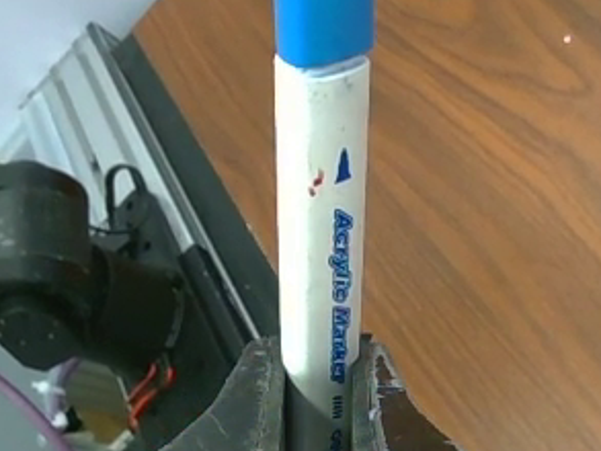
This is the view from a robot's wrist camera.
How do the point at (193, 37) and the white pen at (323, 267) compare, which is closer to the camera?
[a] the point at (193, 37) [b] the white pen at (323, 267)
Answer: [b]
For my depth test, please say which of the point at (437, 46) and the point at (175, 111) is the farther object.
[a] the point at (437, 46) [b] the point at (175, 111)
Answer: [b]
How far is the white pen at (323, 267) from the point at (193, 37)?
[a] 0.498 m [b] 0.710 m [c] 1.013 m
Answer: [a]
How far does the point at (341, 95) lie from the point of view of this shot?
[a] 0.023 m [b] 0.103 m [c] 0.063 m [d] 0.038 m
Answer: [b]
